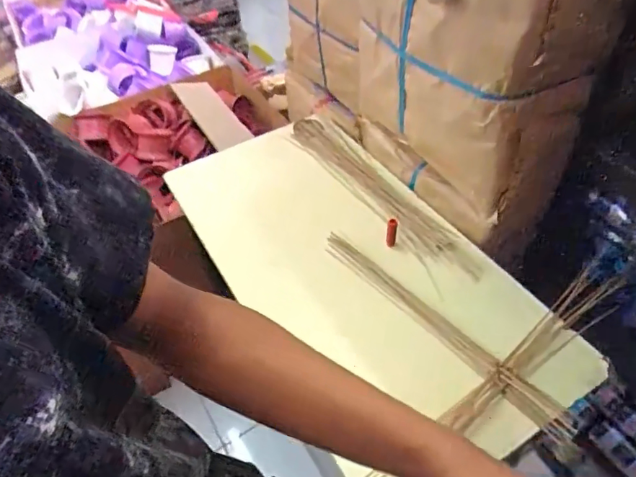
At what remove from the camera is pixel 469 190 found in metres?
0.796

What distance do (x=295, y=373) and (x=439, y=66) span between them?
57.2 cm

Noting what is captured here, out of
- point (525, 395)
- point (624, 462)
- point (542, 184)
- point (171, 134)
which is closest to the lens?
point (525, 395)

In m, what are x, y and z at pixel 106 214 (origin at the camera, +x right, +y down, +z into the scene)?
(-0.134, -0.015, 0.302)

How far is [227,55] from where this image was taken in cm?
227.8

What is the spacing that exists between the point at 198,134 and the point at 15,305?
1260 mm

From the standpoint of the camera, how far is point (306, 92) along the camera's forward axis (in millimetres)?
1305

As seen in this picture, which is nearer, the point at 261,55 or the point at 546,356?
the point at 546,356

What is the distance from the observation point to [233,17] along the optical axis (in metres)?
2.428

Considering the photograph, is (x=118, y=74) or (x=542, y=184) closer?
(x=542, y=184)

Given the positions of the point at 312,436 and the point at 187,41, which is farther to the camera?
the point at 187,41

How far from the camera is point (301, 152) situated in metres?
1.059

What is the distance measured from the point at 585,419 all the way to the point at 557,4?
0.833 metres

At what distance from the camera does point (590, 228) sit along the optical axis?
85.7cm

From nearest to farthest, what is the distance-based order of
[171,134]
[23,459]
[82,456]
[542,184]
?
[23,459], [82,456], [542,184], [171,134]

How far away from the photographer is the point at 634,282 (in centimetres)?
82.6

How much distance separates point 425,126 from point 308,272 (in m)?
0.315

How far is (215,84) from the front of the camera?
1.652m

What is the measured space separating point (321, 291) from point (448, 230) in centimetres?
25.7

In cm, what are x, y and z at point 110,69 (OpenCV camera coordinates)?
(-74.8, -61.0, 172.1)

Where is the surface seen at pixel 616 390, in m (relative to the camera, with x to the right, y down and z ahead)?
(0.583, 0.296, 0.929)

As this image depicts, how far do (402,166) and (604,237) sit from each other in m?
0.389

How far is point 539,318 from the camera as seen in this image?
27.93 inches
